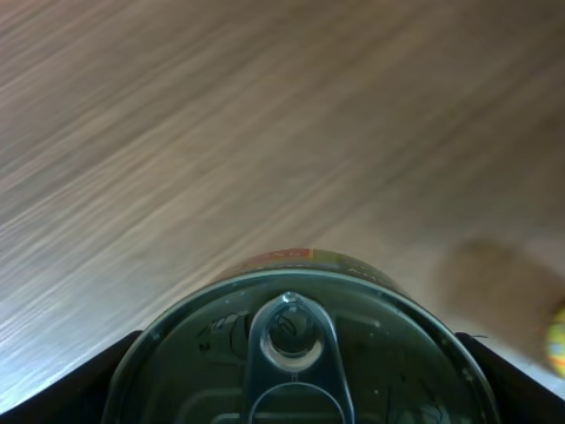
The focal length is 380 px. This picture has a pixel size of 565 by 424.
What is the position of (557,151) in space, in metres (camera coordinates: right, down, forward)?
(0.185, -0.041, 0.246)

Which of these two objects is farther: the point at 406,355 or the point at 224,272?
the point at 224,272

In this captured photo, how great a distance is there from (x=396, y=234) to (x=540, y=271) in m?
0.098

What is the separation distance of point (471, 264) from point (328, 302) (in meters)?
0.193

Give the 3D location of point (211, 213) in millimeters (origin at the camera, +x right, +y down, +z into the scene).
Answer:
(-44, 1, 241)

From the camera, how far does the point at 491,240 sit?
240 millimetres

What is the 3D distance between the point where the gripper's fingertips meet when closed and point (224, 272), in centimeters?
14.7

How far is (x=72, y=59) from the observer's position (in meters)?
0.249

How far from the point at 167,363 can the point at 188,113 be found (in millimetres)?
193

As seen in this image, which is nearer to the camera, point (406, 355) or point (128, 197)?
point (406, 355)

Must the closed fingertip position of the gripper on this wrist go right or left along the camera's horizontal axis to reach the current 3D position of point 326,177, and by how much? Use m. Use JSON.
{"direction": "right", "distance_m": 0.024}

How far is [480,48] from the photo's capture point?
0.252 metres

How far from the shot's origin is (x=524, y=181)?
24.4cm

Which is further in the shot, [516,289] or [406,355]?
[516,289]

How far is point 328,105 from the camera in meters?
0.248

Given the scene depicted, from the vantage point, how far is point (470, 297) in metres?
0.237

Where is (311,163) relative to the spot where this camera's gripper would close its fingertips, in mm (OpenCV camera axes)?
(15, -66, 150)

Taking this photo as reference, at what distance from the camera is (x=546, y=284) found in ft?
0.779

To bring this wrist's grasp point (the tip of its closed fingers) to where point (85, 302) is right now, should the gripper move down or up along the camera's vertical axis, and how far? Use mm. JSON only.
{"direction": "down", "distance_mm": 20}

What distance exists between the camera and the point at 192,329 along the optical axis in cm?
8.2

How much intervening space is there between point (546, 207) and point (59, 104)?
1.057 ft

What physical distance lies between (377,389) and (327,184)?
0.565 feet

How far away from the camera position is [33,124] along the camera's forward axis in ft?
0.803

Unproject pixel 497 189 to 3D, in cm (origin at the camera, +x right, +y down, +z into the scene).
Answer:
(14.1, -1.5, 24.3)

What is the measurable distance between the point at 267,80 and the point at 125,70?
0.092 meters
